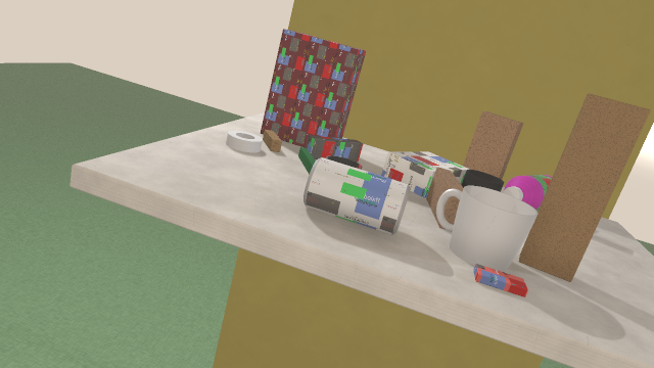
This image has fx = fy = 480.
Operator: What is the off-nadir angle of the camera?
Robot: 73 degrees
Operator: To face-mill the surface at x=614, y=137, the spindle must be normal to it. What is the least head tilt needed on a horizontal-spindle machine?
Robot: 0 degrees
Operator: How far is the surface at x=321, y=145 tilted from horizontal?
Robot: 89 degrees
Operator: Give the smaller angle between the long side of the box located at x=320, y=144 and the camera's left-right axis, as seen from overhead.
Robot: 35 degrees
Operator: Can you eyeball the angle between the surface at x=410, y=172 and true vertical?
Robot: 0 degrees
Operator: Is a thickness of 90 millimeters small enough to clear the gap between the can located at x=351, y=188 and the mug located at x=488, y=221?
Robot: nope
